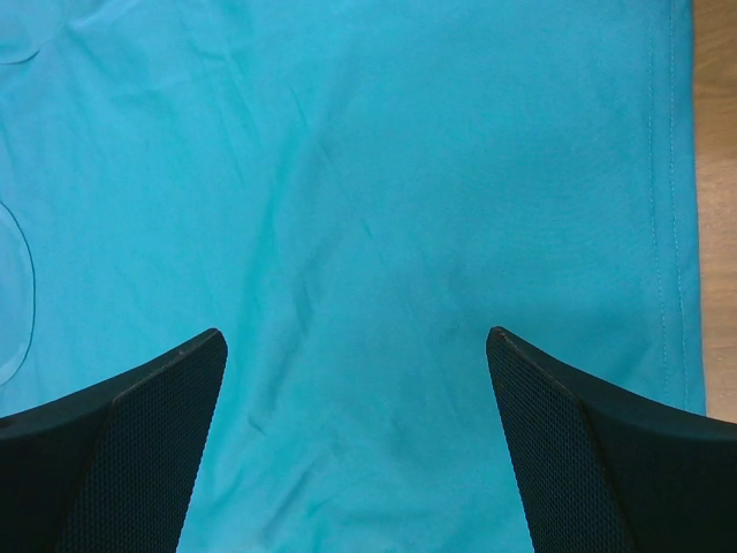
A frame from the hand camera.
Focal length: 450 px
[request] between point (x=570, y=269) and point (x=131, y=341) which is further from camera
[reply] point (x=131, y=341)
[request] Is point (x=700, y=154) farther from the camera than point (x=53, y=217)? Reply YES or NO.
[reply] NO
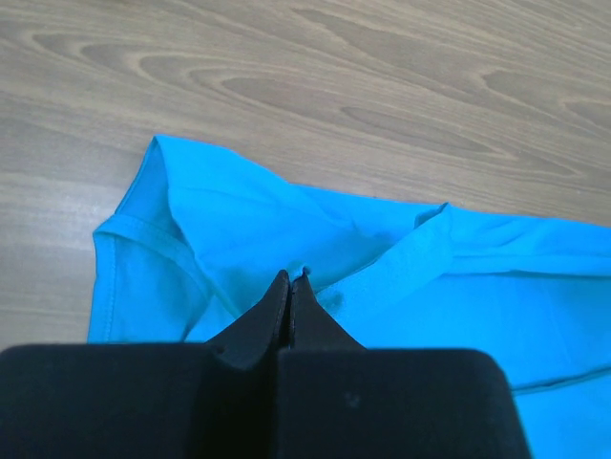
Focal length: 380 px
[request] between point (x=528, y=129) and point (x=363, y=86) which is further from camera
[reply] point (x=528, y=129)
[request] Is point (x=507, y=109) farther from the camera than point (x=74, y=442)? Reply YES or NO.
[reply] YES
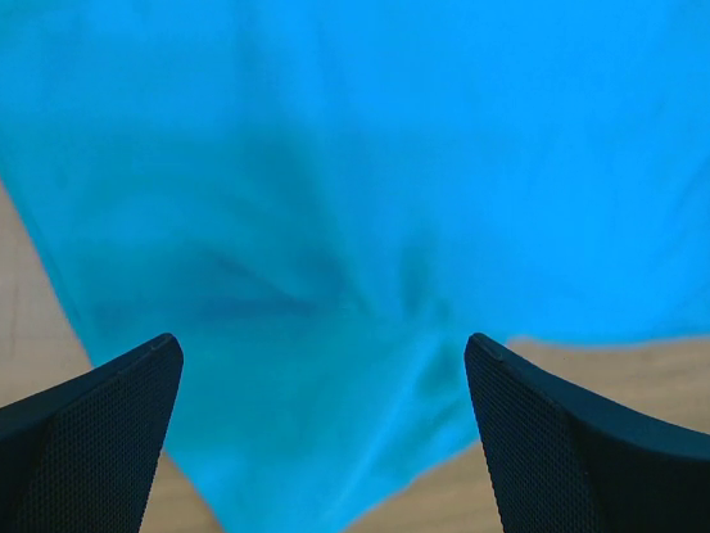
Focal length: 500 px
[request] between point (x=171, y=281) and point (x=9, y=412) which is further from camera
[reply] point (x=171, y=281)
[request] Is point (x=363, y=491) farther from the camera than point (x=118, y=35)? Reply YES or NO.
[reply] YES
